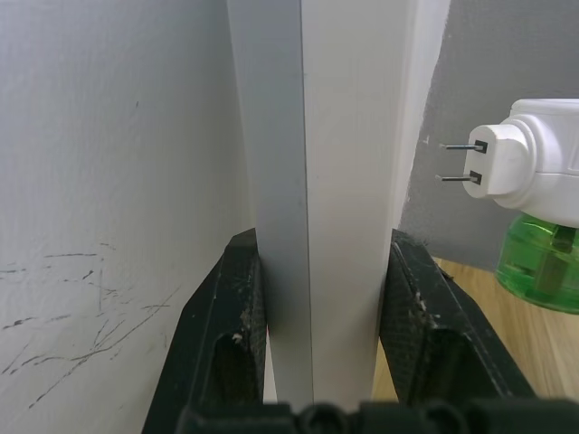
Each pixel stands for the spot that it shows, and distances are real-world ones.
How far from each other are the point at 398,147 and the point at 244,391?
5.2cm

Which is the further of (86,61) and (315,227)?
(86,61)

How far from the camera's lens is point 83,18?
3.52 inches

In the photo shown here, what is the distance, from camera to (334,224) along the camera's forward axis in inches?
2.61

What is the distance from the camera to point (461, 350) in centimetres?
6.0

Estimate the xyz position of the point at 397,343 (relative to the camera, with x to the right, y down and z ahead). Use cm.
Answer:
(2.1, 2.5, 7.0)

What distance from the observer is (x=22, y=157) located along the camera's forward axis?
0.08 metres

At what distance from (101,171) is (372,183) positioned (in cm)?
8.1

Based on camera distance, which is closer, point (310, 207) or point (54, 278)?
point (310, 207)

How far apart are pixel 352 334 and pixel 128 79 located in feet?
0.32

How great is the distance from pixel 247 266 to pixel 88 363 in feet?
0.25

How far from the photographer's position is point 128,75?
0.351ft

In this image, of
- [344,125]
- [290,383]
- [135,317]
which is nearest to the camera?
[344,125]

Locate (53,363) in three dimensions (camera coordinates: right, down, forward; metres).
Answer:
(-0.067, 0.042, 0.101)

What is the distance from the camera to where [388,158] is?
2.50 inches

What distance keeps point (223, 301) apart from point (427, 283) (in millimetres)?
38

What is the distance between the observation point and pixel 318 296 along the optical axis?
7.3cm

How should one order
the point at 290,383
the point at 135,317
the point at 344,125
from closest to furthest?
the point at 344,125
the point at 290,383
the point at 135,317

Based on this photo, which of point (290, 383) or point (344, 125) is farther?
point (290, 383)

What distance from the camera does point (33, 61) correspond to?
0.08 m

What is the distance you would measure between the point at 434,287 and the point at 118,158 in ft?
0.31

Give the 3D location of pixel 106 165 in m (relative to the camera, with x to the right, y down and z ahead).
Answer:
(-0.054, -0.015, 0.106)

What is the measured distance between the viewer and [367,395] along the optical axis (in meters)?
0.09
